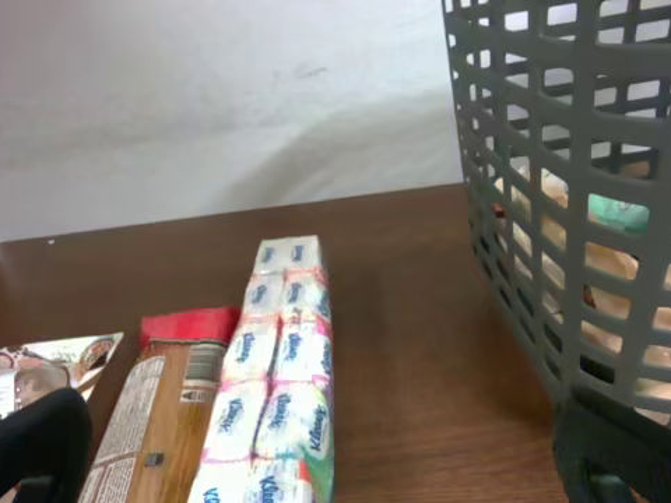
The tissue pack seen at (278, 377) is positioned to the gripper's left.
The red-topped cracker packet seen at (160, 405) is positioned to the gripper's left.
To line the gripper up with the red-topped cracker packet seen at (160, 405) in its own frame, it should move 116 mm to the left and 149 mm down.
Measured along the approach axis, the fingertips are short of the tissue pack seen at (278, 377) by 134 mm.
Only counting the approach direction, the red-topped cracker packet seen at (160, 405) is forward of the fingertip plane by 152 mm.
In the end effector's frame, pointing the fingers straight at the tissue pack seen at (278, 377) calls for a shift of 33 mm to the left and 109 mm down.
